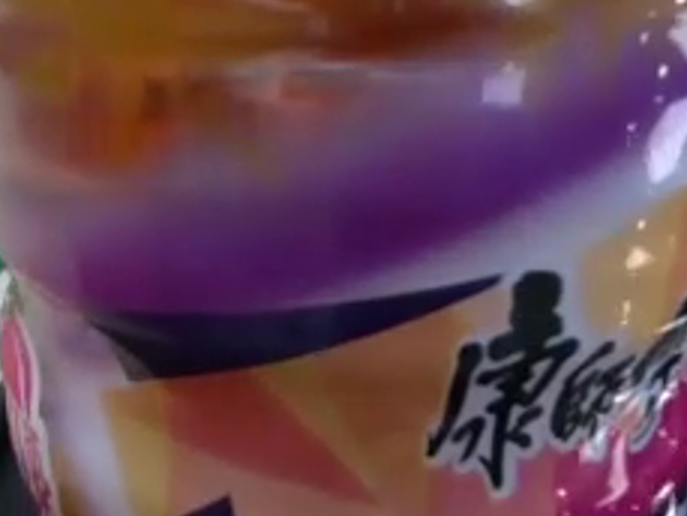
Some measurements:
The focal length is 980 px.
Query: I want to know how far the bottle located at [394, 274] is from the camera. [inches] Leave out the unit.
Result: 2.3
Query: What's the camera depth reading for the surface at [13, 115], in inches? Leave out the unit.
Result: 2.4
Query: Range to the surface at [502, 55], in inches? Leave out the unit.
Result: 2.2
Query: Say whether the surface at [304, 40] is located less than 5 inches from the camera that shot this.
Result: Yes.
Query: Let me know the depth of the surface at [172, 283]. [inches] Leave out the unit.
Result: 2.3
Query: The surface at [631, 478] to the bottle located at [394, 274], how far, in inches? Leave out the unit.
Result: 1.1
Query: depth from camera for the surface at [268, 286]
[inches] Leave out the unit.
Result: 2.3
